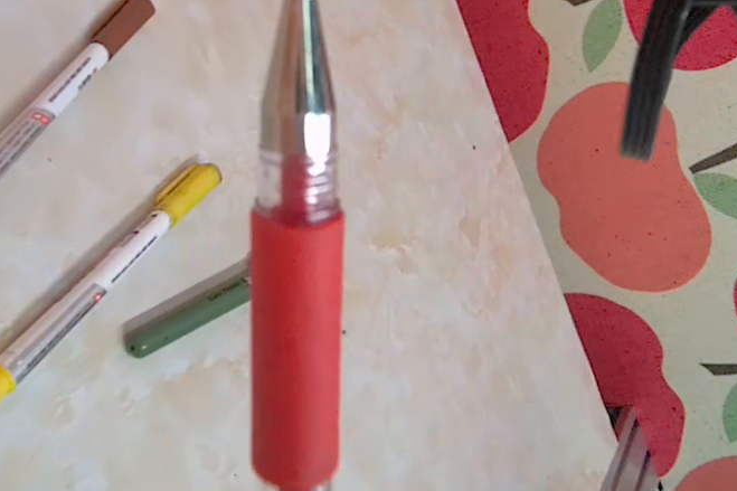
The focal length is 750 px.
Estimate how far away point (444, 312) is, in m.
0.503
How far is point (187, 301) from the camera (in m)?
0.329
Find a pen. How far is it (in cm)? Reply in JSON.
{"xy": [186, 190], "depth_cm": 33.5}
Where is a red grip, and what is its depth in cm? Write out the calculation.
Position in the image: (298, 255)
Edge pixels: (292, 489), (297, 225)
Span in the image = sqrt((297 - 292)^2 + (489 - 225)^2) = 264 px
Actual span: about 2.8 cm
Depth = focal length * actual span / span in the image = 750 * 2.8 / 264 = 8.0 cm
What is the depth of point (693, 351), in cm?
69.4
